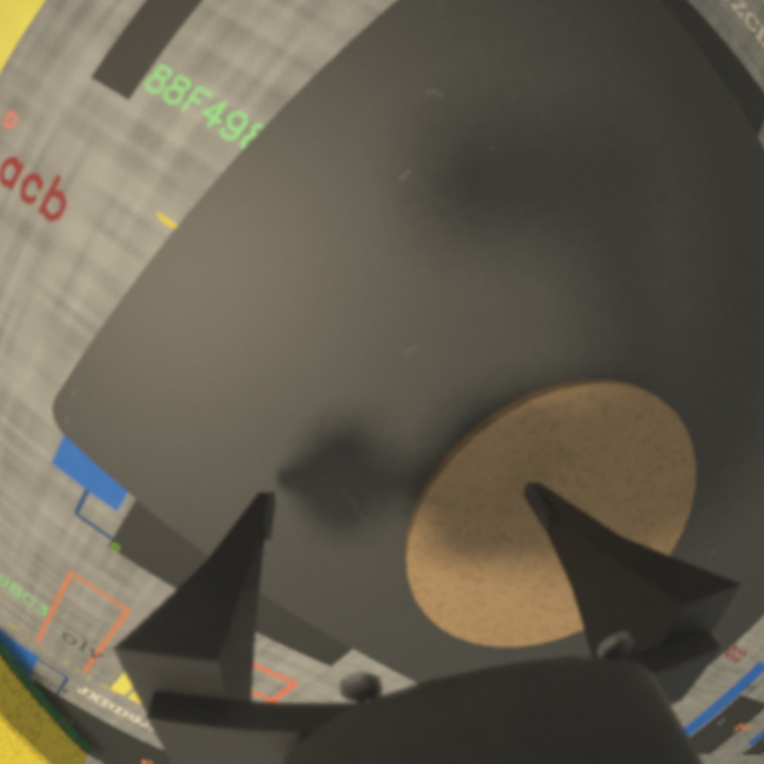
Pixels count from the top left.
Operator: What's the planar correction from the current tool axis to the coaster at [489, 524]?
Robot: right: 26 millimeters / down: 14 millimeters
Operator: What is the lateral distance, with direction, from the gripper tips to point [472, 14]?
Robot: right: 17 millimeters
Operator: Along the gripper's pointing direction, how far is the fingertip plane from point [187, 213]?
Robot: approx. 15 millimeters
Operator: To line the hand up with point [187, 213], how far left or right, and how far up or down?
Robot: left: 54 millimeters / up: 70 millimeters
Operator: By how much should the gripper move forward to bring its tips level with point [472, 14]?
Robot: approx. 15 millimeters
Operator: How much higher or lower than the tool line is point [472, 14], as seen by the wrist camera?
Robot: up: 122 millimeters
